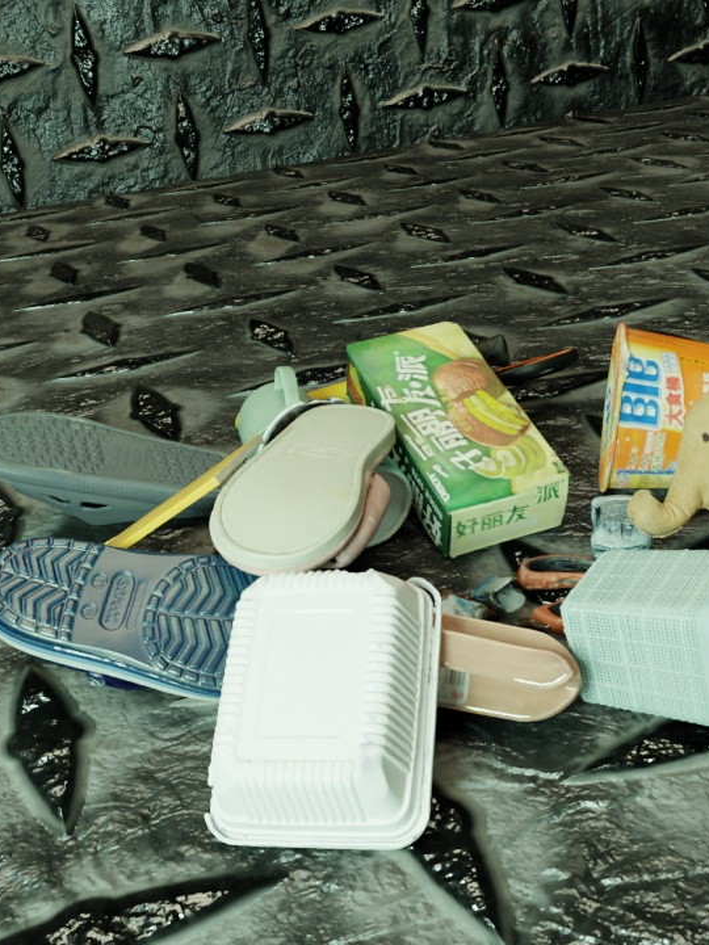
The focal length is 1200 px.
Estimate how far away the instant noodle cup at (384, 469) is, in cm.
105.7
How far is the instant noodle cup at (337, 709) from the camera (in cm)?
71.8
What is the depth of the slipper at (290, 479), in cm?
91.6
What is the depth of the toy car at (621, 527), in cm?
99.0
